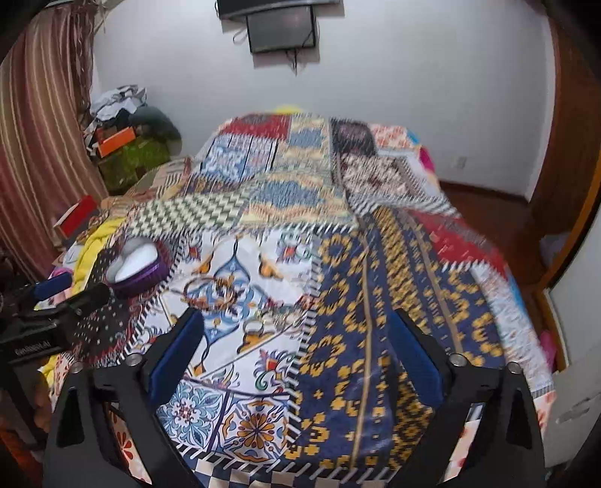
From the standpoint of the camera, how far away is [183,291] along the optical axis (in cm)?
26.7

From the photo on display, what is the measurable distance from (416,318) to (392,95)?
58.26 inches

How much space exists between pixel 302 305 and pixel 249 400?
0.114 meters

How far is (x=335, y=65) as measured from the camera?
105.3 cm

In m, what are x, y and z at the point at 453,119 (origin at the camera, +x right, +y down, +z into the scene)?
(1.070, -0.859, 1.090)

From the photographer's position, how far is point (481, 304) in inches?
5.99

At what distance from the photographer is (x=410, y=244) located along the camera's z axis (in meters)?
0.234

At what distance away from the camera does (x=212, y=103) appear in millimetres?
1324

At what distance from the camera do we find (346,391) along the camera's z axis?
12.7cm

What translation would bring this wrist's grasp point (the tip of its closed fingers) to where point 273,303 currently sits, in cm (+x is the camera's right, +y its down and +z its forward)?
(-2.3, 2.5, 12.3)

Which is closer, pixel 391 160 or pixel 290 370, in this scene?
pixel 290 370

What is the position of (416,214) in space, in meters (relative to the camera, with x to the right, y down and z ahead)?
(0.181, -0.050, 0.303)

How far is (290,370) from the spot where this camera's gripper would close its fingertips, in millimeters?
79

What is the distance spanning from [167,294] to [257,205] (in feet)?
0.631

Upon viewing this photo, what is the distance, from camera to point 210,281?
0.909ft

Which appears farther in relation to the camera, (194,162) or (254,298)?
(194,162)

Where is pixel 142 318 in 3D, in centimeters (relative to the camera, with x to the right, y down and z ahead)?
(-18.5, 8.6, 23.3)

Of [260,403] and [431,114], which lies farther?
[431,114]

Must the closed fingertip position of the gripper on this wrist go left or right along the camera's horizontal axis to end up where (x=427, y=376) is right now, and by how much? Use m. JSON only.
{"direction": "right", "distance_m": 0.047}

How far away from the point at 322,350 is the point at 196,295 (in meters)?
0.170

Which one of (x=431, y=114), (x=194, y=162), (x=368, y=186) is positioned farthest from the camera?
(x=431, y=114)

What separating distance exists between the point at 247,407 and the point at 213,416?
3.3cm

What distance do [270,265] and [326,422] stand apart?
0.191 m

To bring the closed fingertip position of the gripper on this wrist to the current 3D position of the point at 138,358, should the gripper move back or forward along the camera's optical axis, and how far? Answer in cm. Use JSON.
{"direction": "back", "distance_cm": 6.7}

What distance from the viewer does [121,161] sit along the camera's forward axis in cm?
120.0

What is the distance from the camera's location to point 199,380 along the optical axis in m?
0.181

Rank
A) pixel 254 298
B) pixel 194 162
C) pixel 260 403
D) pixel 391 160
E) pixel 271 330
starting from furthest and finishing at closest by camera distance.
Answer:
pixel 194 162 → pixel 391 160 → pixel 254 298 → pixel 271 330 → pixel 260 403
